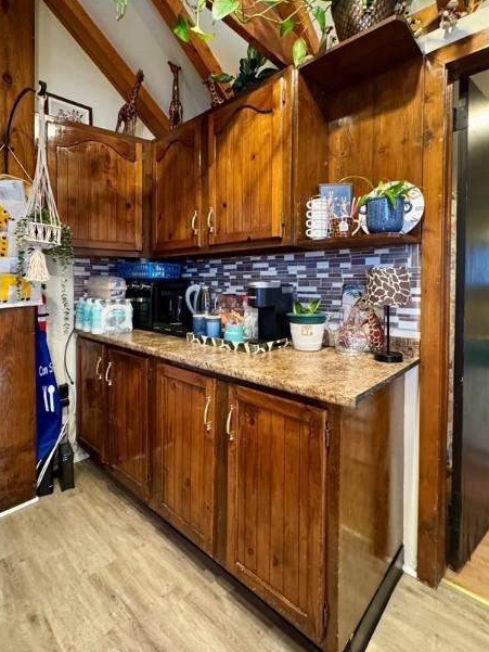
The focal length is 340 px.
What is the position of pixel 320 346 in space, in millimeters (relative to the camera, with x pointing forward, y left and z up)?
(1717, -371, -89)

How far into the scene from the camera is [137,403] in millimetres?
1882

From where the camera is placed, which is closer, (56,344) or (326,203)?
(326,203)

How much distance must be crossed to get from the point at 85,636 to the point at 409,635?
3.94 ft

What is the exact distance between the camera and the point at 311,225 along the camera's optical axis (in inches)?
61.0

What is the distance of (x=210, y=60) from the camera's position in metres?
2.01

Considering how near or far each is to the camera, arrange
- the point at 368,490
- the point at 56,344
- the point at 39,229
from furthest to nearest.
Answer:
1. the point at 56,344
2. the point at 39,229
3. the point at 368,490

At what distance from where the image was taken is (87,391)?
7.67 ft

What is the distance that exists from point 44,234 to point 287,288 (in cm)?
137

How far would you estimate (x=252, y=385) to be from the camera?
1.31m

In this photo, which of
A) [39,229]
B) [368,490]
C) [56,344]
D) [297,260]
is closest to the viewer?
[368,490]

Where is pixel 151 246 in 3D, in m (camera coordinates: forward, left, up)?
(2.36, 0.67, 0.58)

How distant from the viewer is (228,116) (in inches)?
67.1

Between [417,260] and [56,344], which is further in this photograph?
[56,344]

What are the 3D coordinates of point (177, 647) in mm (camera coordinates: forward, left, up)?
(1332, 245, -1130)

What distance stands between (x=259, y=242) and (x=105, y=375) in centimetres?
127

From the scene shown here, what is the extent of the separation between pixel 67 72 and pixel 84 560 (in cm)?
299

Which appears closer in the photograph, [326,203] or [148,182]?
[326,203]

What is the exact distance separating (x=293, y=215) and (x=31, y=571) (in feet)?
6.60

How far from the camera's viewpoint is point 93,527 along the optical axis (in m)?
1.89

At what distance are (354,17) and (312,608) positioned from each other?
2122mm

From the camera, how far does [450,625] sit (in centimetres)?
147

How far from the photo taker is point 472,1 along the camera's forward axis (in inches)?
49.9
